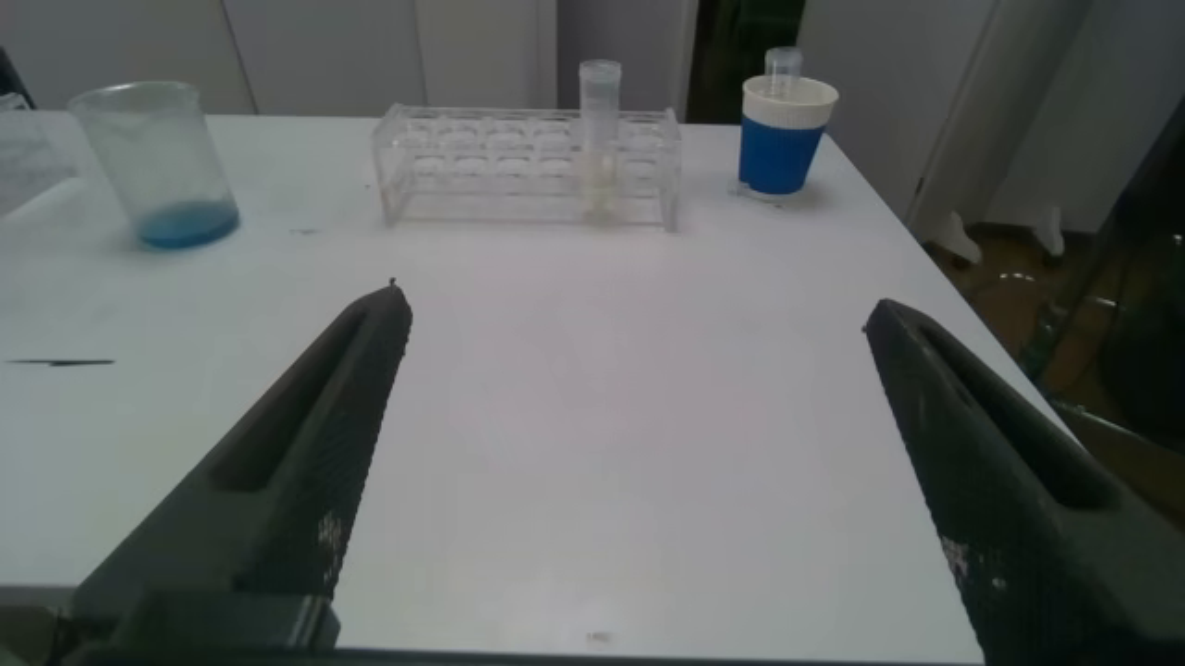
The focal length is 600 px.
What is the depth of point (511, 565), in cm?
26.5
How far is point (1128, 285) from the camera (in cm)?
139.3
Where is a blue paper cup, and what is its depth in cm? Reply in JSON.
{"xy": [787, 113], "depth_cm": 48.3}
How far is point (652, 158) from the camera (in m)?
0.503
